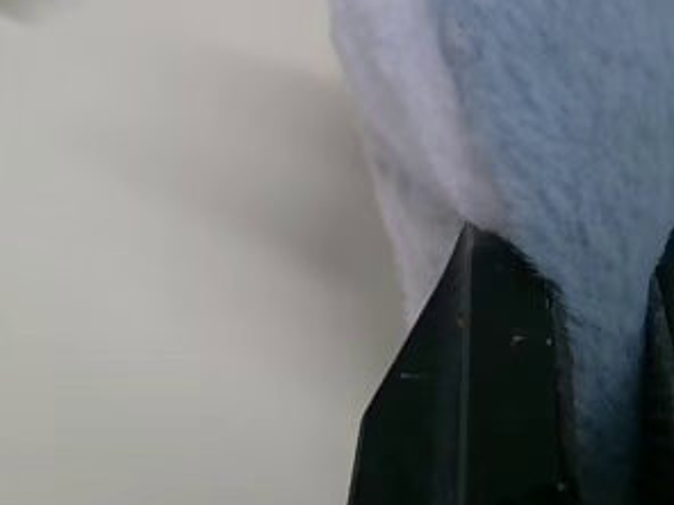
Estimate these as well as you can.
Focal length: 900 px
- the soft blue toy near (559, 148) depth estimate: 70 mm
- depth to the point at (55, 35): 244 mm
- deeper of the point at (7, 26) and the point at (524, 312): the point at (7, 26)
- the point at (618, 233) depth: 69 mm
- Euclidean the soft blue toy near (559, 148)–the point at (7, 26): 223 mm
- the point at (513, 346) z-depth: 64 mm
